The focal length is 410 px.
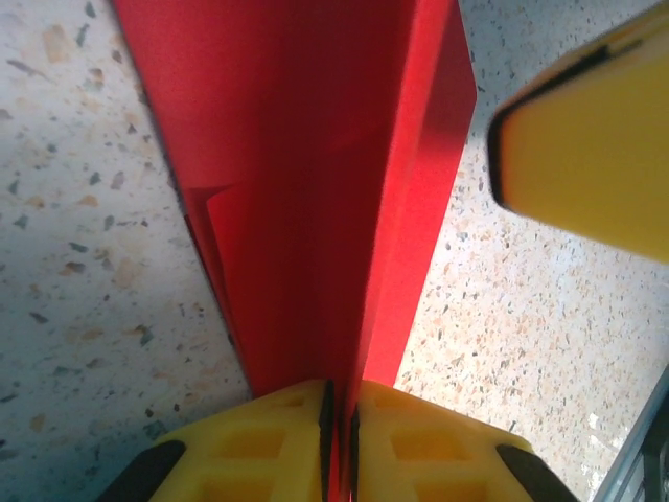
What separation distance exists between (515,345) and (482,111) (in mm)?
88

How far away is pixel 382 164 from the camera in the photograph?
9.7cm

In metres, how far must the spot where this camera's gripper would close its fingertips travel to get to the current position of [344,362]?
0.008

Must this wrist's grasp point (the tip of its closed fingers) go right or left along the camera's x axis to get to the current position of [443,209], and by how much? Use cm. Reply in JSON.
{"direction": "right", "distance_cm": 3.1}

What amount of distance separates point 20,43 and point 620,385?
0.997ft

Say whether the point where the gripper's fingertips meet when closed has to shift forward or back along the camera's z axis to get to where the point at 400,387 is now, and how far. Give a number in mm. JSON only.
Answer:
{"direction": "forward", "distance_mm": 22}

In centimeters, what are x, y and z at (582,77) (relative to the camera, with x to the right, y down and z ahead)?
(3.2, -2.2, 5.2)

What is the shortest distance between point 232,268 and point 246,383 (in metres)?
0.025

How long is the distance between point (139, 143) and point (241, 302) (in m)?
0.034

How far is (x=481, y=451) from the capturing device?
6.1 cm

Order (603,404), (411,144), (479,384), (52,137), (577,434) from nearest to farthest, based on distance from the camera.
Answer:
(52,137), (411,144), (479,384), (577,434), (603,404)

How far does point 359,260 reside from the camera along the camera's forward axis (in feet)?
0.313

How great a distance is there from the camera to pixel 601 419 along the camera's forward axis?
223 mm

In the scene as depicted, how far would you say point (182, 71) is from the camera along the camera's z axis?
0.230ft

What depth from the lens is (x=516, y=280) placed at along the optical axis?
0.152 metres

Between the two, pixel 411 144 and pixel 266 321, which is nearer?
pixel 266 321

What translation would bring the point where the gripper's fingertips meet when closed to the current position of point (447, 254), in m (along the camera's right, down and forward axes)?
(0.033, -0.033, 0.031)

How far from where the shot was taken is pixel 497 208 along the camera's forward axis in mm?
141

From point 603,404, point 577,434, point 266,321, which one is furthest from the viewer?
point 603,404

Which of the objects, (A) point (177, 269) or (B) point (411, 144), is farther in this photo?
(B) point (411, 144)

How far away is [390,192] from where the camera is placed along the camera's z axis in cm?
10.4

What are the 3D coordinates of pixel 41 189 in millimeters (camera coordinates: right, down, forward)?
(-44, -9, 60)

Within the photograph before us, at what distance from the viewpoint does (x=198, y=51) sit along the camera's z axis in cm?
7.1

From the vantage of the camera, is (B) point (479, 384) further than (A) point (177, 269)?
Yes

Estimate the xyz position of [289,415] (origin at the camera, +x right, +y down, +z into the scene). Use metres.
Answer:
(-0.008, 0.029, 0.071)

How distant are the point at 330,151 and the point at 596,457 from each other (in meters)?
0.240

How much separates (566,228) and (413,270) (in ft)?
0.194
